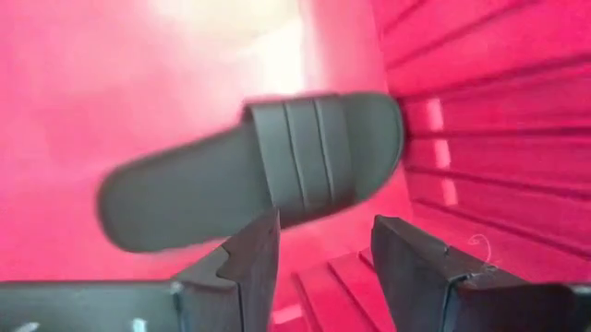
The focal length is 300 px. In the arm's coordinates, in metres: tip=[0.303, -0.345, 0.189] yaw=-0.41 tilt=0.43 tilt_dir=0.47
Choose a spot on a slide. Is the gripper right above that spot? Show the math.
Slide: at (249, 175)
Spot straight below the gripper: (258, 184)
Error right in the image: about -0.008 m
Error up in the image: about 0.008 m
Image right, in the arm's axes = (cos(yaw), sin(yaw)) = (cos(-0.41), sin(-0.41)) = (0.917, -0.399)
Image up, in the arm's axes = (-sin(yaw), cos(yaw)) = (0.399, 0.917)
Move = error right * image right + error up * image up = -0.008 * (0.917, -0.399) + 0.008 * (0.399, 0.917) = (-0.004, 0.011) m
Target = tip + move = (0.303, -0.345) + (-0.004, 0.011) = (0.299, -0.334) m
Length of the move = sqrt((-0.004)^2 + 0.011^2) = 0.012 m
Lined up (within 0.02 m)? 0.012 < 0.02, so yes
